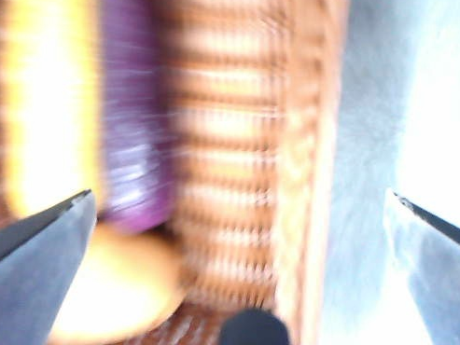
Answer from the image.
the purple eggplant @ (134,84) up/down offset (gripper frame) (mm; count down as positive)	-19
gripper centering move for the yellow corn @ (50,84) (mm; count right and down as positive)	-96, -15
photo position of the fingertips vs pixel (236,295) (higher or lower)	higher
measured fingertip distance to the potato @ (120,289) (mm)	48
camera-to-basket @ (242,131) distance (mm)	213
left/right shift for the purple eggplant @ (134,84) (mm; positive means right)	-51
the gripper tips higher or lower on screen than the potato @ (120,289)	higher
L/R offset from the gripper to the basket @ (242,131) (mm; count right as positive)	-3
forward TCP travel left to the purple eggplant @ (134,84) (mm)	67
